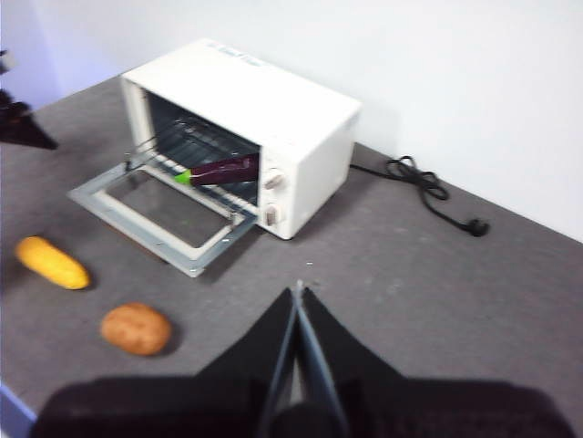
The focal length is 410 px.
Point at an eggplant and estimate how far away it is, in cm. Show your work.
Position in the image: (223, 168)
Endpoints: (215, 161), (219, 185)
Size in pixels = √((219 − 215)² + (185 − 161)²) = 24 px
Physical size ≈ 3.9 cm
Distance = focal length × physical size ÷ size in pixels = 410 × 3.9 ÷ 24 = 66.6 cm
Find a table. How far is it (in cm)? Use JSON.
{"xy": [455, 292], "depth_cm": 70.6}
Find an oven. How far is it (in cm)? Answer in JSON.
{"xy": [274, 101], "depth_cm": 68.0}
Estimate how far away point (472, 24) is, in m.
0.694
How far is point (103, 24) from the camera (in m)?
1.196
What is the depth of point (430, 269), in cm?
73.6
